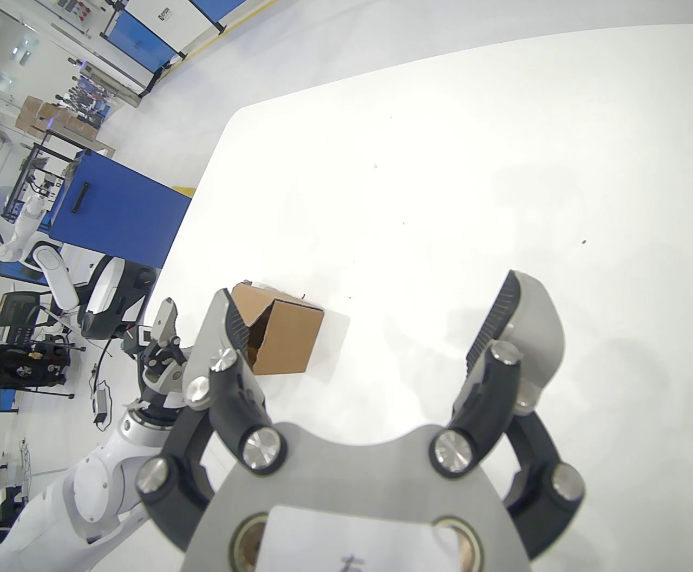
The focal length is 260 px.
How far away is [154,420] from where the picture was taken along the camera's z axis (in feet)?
0.976

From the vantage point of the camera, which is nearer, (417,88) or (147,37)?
(417,88)

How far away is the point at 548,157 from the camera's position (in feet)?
0.835

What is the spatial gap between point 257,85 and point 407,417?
2.802 meters

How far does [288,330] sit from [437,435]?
25.0 centimetres

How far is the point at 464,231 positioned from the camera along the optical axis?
0.907 feet

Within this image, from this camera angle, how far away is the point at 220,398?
0.240 ft

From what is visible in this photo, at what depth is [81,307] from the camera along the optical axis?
2.008 metres

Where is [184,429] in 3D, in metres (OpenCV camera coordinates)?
(-0.052, 0.045, 0.074)

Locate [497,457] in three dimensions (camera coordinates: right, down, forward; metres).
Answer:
(0.114, 0.147, 0.210)

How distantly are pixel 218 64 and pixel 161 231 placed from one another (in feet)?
9.276

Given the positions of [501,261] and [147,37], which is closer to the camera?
[501,261]

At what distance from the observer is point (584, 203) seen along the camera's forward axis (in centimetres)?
22.9

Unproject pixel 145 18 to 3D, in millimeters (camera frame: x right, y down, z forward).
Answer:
(-2912, -3528, 3111)

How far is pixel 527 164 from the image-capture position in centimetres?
26.3

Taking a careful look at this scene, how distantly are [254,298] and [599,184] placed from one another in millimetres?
344

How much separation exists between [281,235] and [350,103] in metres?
0.245

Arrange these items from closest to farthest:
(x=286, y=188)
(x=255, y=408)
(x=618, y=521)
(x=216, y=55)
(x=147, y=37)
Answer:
(x=255, y=408) < (x=618, y=521) < (x=286, y=188) < (x=216, y=55) < (x=147, y=37)

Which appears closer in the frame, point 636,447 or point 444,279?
point 636,447

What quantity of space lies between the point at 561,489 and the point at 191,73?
494.7 centimetres

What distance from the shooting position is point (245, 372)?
8.6 cm

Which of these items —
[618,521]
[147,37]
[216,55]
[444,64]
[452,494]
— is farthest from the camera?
[147,37]

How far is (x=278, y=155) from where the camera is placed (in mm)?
491
